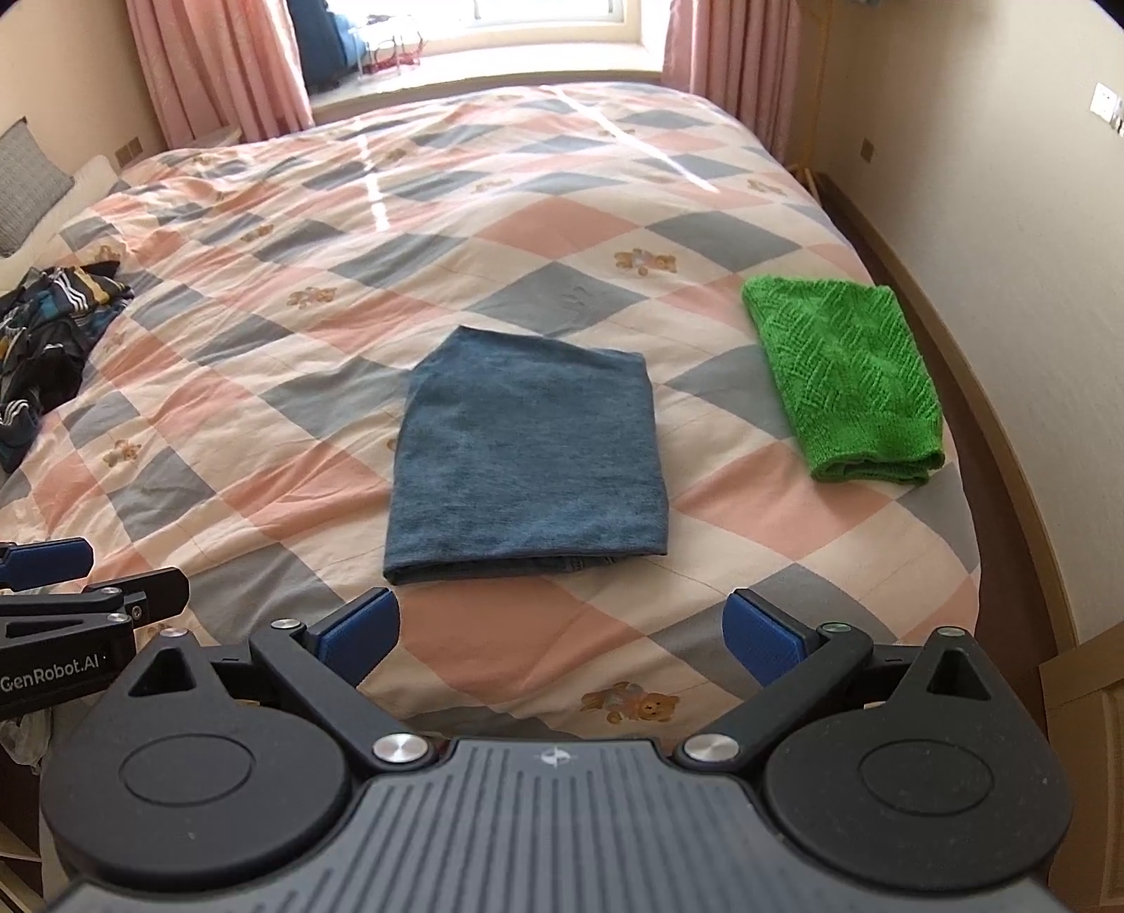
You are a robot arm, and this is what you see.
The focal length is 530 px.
the blue garment at x=525, y=458 width estimate = 0.24 metres
the green cloth at x=856, y=388 range from camera = 0.47 metres
sensor-to-blue garment at x=525, y=458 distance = 0.46 metres
est. distance the blue garment at x=525, y=458 to the green cloth at x=856, y=388 = 0.34 metres
